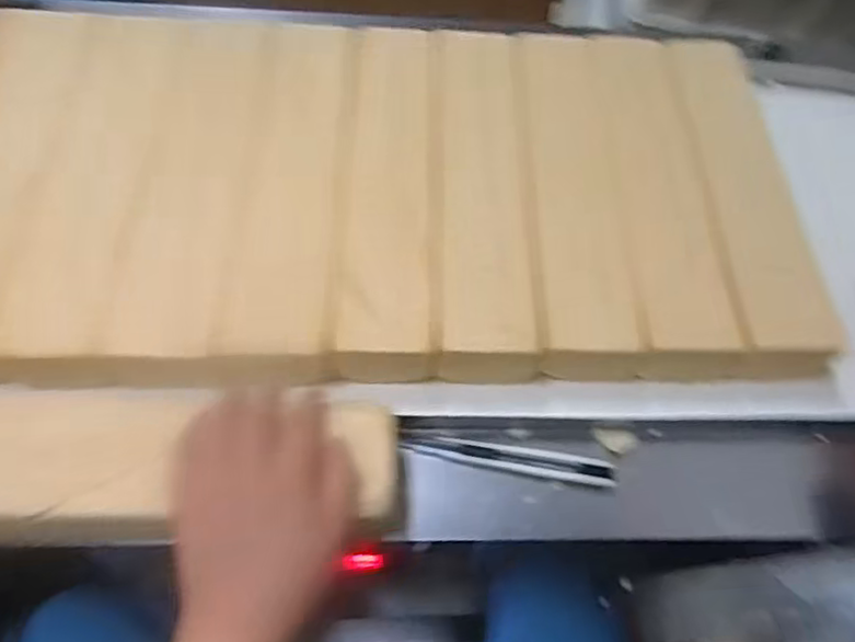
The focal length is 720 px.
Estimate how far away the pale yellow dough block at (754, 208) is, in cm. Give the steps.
Edge pixels: (712, 41), (803, 372)
True size: about 30.8 cm
Apparent size = sqrt((803 - 712)^2 + (372 - 41)^2) = 343 px
Depth = focal length * true size / apparent size = 720 * 30.8 / 343 = 64.7 cm
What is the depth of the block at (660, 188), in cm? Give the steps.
Edge pixels: (647, 41), (696, 379)
True size: about 30.9 cm
Apparent size = sqrt((696 - 647)^2 + (379 - 41)^2) = 342 px
Depth = focal length * true size / apparent size = 720 * 30.9 / 342 = 65.1 cm
